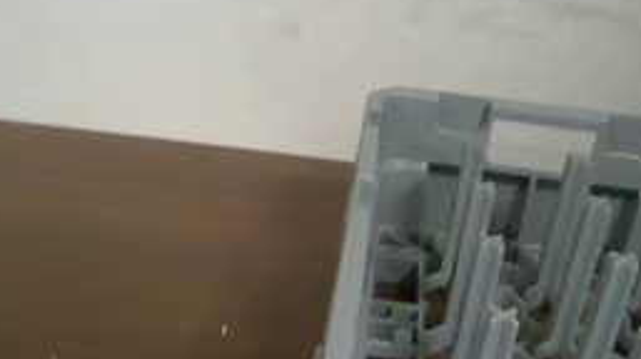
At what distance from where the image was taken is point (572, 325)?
0.416 meters

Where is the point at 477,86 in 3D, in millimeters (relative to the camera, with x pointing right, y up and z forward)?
(112, 66, 593)

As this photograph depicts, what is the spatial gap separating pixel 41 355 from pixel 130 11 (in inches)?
11.65

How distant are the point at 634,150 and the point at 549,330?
0.116m

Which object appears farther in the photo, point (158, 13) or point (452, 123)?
point (158, 13)

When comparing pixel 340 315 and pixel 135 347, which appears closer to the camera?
pixel 340 315

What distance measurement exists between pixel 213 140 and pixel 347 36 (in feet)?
0.432

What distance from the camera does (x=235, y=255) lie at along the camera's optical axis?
1.594ft

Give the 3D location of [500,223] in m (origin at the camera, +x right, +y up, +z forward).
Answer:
(0.107, -0.027, 0.486)

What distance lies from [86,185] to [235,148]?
5.02 inches

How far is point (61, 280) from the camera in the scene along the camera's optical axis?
17.49 inches

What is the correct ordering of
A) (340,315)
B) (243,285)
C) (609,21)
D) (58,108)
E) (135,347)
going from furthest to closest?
1. (58,108)
2. (609,21)
3. (243,285)
4. (135,347)
5. (340,315)

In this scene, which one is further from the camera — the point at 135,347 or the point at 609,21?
the point at 609,21

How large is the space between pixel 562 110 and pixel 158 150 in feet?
0.985

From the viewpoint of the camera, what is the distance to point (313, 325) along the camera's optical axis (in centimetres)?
42.7

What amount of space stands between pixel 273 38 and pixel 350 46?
56 millimetres

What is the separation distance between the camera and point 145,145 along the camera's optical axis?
2.042 ft

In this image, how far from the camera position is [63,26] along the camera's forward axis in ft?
1.980

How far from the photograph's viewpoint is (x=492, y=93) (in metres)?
0.596

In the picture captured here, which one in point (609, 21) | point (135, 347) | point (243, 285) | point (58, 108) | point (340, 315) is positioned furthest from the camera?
point (58, 108)

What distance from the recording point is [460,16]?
0.575 m

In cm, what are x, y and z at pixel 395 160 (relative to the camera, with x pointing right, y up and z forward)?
(4.2, 1.0, 46.7)

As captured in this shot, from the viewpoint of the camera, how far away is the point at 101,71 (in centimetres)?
61.5
